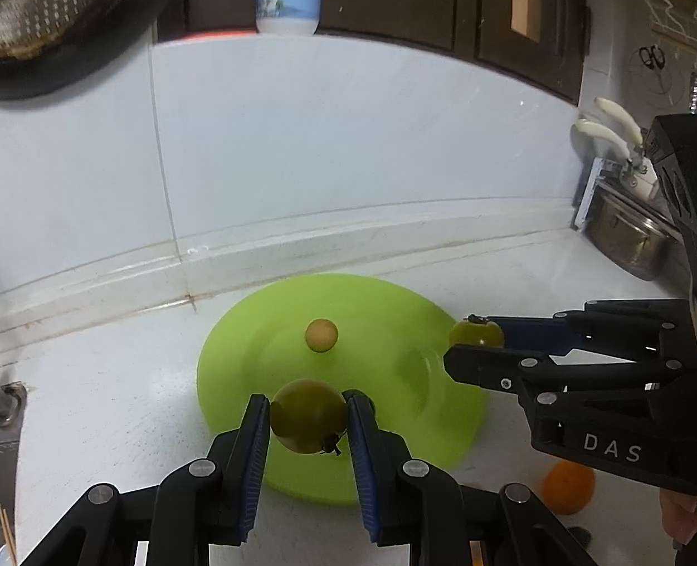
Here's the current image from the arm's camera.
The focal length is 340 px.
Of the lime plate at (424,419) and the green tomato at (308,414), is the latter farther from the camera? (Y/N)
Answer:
N
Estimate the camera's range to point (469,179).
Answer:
The camera is 43 cm from point (469,179).
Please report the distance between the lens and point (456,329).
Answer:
Point (456,329) sits about 16 cm away.
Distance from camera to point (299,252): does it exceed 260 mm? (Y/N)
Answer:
Y
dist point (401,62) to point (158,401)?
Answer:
That's roughly 38 cm.
